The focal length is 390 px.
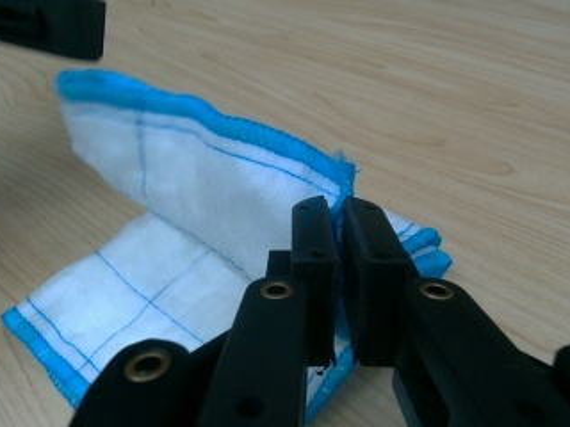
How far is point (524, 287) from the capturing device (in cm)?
17.1

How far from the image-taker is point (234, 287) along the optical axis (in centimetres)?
17.2

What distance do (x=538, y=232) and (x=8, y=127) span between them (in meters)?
0.35

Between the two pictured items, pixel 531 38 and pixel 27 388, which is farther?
pixel 531 38

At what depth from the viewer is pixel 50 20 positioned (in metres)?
0.14

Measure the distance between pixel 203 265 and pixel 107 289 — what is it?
50 mm

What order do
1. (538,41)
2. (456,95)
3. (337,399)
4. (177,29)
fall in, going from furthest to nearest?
1. (177,29)
2. (538,41)
3. (456,95)
4. (337,399)

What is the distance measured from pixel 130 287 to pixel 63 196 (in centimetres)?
9.1

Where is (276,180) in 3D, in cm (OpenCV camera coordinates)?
(-0.2, -0.8, 9.7)

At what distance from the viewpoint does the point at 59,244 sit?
0.692 feet

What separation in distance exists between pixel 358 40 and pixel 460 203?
19.1cm

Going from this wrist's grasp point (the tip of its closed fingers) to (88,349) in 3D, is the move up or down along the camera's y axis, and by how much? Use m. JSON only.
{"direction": "down", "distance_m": 0.052}

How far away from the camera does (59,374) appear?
16.3 centimetres

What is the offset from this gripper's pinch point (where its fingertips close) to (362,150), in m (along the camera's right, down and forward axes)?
(0.036, -0.045, 0.126)

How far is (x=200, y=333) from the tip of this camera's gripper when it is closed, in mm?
87

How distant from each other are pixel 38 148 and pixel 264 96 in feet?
0.53

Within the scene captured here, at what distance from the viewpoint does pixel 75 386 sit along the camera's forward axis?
15.9 cm

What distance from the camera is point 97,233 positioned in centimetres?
21.3

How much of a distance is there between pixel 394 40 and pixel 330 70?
0.231 ft

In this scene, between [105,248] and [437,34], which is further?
[437,34]

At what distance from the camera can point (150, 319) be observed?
17.4 centimetres

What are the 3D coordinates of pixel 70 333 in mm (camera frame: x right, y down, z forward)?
(-95, 53, 173)

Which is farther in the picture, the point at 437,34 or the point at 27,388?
the point at 437,34

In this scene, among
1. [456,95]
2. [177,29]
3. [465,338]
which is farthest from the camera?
[177,29]

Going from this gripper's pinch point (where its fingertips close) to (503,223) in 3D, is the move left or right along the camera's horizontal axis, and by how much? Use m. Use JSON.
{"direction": "right", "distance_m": 0.100}

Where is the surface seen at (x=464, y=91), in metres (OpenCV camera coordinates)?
(0.126, -0.086, 0.268)

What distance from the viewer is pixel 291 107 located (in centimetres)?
27.2
